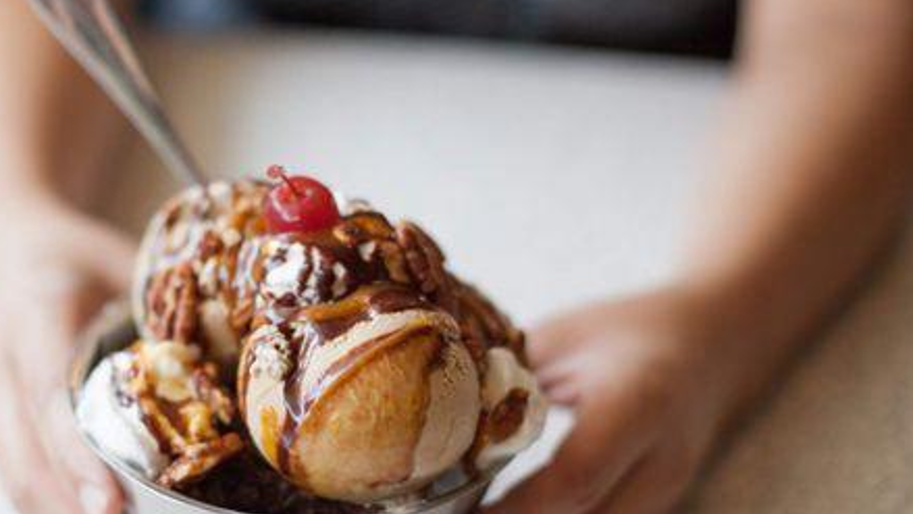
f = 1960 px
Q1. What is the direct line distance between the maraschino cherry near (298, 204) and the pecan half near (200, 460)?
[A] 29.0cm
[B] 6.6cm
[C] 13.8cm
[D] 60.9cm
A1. [B] 6.6cm

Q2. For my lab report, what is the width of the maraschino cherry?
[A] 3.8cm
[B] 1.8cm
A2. [B] 1.8cm

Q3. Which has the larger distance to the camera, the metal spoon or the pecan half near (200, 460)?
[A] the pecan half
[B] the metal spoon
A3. [B] the metal spoon

